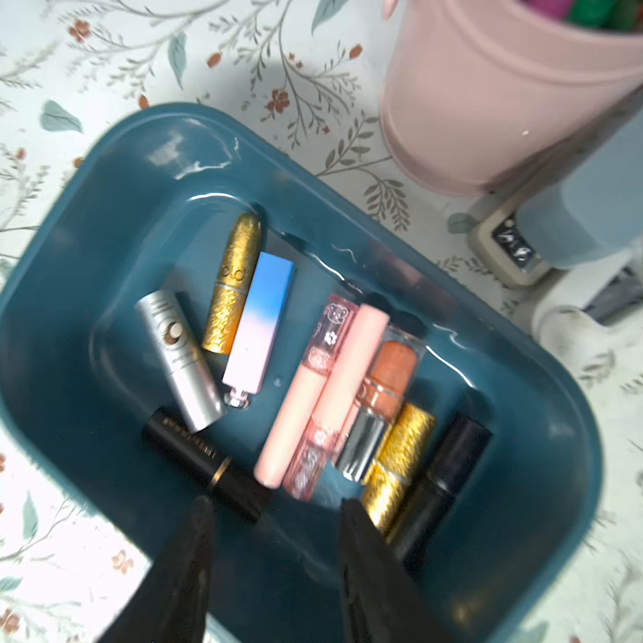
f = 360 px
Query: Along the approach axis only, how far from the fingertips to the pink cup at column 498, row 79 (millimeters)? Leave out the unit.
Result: 71
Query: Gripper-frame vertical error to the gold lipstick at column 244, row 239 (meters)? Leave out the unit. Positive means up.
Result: 0.034
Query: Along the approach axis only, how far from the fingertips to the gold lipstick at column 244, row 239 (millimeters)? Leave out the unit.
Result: 132
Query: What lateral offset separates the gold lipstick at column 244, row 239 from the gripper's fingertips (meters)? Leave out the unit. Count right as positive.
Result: -0.022
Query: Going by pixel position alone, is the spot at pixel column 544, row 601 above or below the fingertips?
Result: below
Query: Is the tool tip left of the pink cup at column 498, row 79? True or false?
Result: true
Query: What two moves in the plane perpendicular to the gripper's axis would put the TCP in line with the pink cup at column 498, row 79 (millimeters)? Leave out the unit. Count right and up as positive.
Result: (67, 99)
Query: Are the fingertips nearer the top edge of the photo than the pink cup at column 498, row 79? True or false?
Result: false
